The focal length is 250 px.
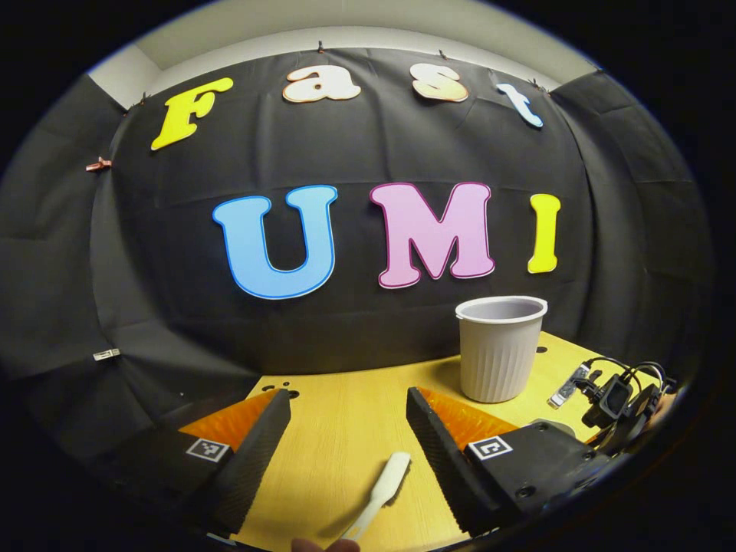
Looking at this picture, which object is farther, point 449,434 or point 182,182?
point 182,182

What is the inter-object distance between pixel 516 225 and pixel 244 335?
0.831 m

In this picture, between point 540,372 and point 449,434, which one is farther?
point 540,372

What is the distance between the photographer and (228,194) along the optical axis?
0.489 metres

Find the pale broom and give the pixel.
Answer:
[382,491]

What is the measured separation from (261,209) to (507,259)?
669 mm

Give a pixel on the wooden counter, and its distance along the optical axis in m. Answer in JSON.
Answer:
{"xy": [342, 429], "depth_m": 0.423}

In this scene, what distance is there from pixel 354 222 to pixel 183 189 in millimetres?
466

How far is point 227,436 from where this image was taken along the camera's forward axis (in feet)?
0.225

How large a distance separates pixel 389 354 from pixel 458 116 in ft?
2.648

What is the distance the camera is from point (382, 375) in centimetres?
64.6

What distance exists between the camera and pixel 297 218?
1.724 ft

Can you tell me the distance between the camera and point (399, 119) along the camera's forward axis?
0.522 meters

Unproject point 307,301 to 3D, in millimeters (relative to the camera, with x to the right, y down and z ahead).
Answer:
(-144, 70, 573)

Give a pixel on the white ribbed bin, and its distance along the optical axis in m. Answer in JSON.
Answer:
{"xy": [498, 349], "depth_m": 0.407}

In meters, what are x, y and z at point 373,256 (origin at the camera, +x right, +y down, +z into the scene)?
(0.014, -0.052, 0.571)

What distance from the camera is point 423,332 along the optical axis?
24.94 inches

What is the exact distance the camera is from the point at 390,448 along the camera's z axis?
0.349 meters

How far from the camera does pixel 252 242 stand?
51.8cm

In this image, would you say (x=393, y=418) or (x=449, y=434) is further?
(x=393, y=418)
